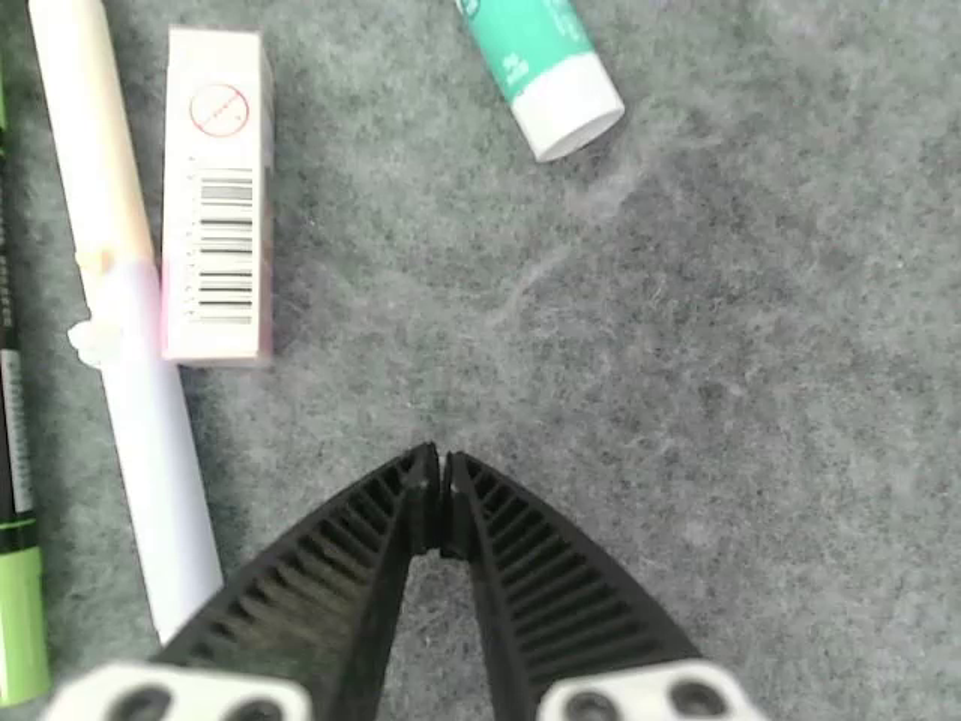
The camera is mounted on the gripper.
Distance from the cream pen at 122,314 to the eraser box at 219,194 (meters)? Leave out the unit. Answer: 0.03
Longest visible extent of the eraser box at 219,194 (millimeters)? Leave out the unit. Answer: 68
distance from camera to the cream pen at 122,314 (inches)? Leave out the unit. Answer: 5
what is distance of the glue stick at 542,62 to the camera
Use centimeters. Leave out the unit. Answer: 15
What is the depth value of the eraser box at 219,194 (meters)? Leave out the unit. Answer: 0.14
